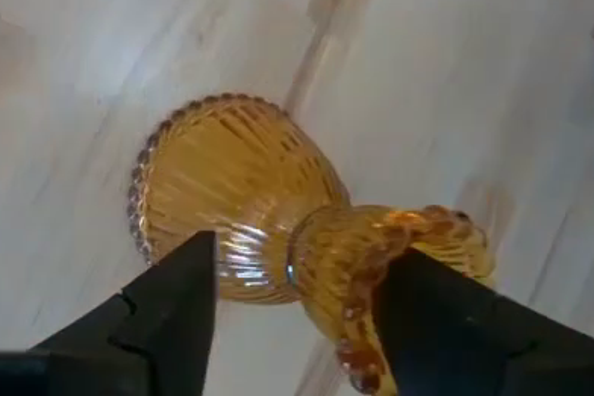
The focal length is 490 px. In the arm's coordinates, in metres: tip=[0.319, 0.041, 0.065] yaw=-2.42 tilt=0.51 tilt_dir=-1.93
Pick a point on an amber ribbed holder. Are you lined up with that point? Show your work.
Amber ribbed holder: at (235, 176)
Where the gripper would land: (293, 252)
Offset right in the picture ≈ 0.000 m
Offset up in the picture ≈ 0.013 m
Picture right, in the arm's axes = (cos(yaw), sin(yaw)) = (cos(-2.42), sin(-2.42)) = (-0.751, -0.661)
Picture up, in the arm's axes = (-sin(yaw), cos(yaw)) = (0.661, -0.751)
Move = offset right × picture right + offset up × picture up = 0.000 × (-0.751, -0.661) + 0.013 × (0.661, -0.751) = (0.009, -0.010) m
Goal = tip + move = (0.319, 0.041) + (0.009, -0.010) = (0.328, 0.031) m
Length of the move = √(0.009² + (-0.010)²) = 0.013 m
Lined up (within 0.02 m)? 0.013 < 0.02, so yes
